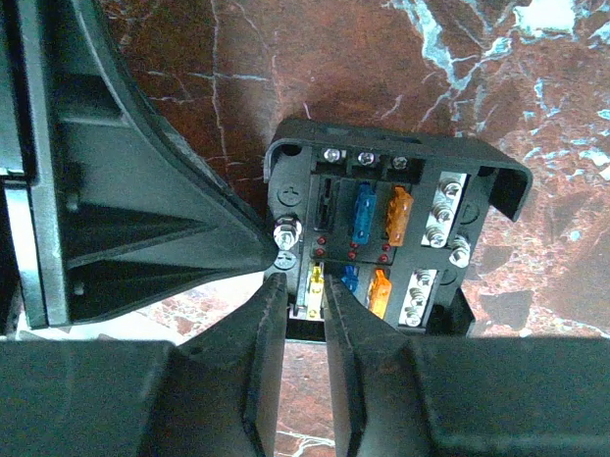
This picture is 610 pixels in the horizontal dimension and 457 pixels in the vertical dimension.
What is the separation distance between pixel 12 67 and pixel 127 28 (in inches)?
2.82

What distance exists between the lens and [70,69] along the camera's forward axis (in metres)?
0.09

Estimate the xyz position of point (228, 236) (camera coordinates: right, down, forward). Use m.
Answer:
(-0.027, 0.003, 0.137)

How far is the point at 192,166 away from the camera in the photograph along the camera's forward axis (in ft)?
0.39

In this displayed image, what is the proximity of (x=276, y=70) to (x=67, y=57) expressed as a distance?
0.07 metres

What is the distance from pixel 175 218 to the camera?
0.12 metres

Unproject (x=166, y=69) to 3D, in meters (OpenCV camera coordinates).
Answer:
(-0.050, -0.058, 0.140)

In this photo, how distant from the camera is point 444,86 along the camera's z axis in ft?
0.46

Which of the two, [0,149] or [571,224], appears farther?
[571,224]

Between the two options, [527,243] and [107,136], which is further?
[527,243]

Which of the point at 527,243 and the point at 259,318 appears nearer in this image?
the point at 259,318

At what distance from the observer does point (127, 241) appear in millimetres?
116

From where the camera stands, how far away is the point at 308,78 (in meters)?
0.14

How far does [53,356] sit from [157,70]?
0.430 ft

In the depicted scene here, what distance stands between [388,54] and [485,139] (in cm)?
5.1

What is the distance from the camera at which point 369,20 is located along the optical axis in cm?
13.1

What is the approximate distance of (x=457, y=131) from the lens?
148mm
